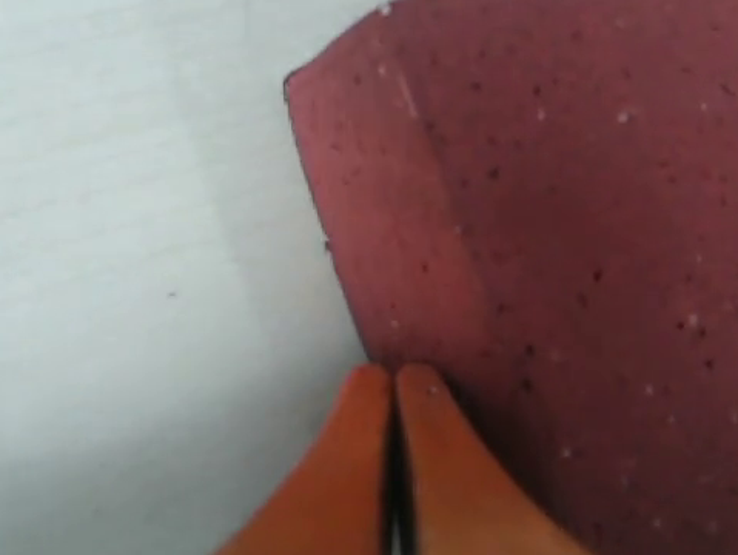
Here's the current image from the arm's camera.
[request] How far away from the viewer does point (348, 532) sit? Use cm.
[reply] 7.5 cm
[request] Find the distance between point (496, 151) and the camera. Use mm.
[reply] 101 mm
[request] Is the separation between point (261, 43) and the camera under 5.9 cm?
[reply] No
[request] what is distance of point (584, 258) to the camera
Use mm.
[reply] 103 mm
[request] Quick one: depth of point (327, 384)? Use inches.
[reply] 5.7 in
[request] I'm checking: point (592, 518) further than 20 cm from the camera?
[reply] No
